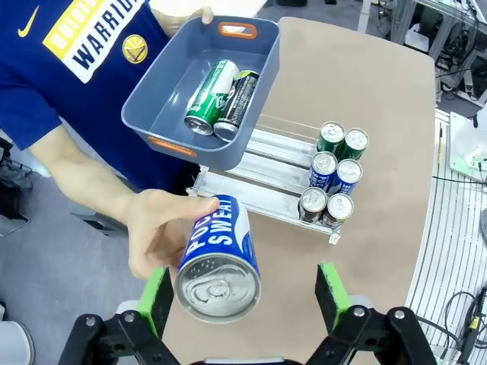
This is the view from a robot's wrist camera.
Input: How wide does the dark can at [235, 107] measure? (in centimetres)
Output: About 3.3 cm, judging by the image.
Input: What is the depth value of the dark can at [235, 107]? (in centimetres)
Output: It's about 40.7 cm away.
